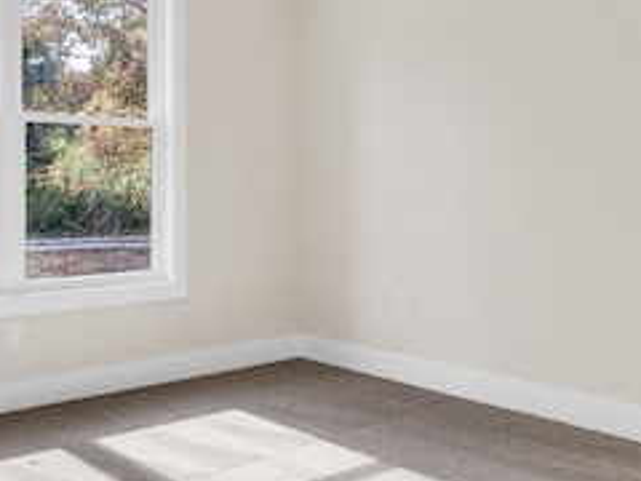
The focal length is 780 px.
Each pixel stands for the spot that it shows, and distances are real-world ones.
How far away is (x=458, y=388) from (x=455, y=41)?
1.85m

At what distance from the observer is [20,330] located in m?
3.89

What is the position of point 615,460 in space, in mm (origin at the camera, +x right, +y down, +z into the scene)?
(1183, 883, 3281)

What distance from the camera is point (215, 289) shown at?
4.73 meters

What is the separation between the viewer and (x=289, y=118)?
5081mm

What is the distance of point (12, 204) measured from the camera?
390cm

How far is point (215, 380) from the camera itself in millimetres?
4502

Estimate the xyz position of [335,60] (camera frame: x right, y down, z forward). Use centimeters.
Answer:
(8, -114, 484)

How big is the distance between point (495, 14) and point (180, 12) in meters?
1.78

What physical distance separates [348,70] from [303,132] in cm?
55

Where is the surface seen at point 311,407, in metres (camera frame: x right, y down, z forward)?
(-0.06, 0.83, 3.99)

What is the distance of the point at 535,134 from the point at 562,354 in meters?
1.06

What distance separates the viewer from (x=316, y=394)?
13.9ft

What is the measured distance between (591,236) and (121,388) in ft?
8.38

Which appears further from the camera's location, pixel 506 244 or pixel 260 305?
pixel 260 305

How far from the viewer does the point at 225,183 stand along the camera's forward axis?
15.6 ft

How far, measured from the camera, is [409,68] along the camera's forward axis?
440 centimetres

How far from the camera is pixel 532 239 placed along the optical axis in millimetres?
3884

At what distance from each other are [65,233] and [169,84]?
3.50 feet
